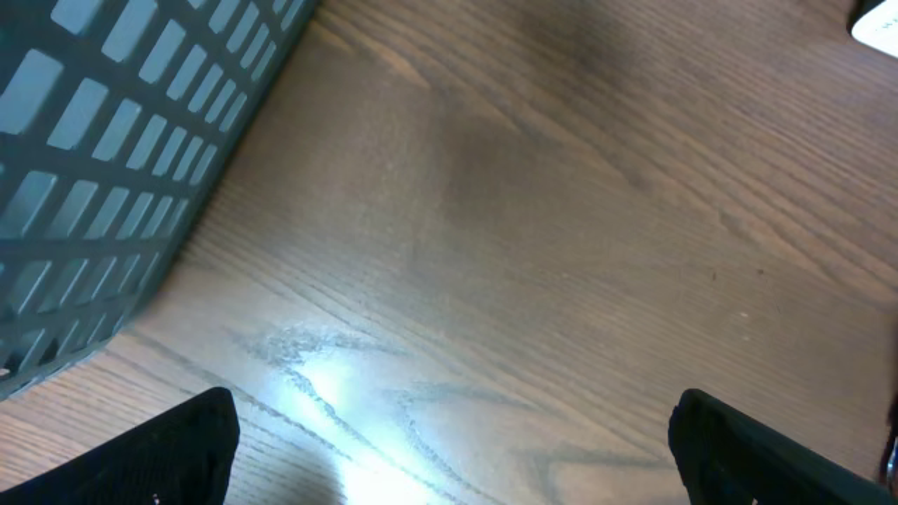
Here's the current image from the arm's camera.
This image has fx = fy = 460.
[request] With depth held fixed, what translation aligns the gripper with the large grey plastic basket located at <135, 76>?
1: left 5 inches; down 2 inches 2: left 5 inches; up 2 inches 3: right 5 inches; down 2 inches 4: right 5 inches; up 2 inches
[reply] 2
[request] Along the approach direction, how far must the gripper still advance to reach the large grey plastic basket located at <135, 76>?
1: 2 inches 2: 9 inches 3: 5 inches
[reply] 3
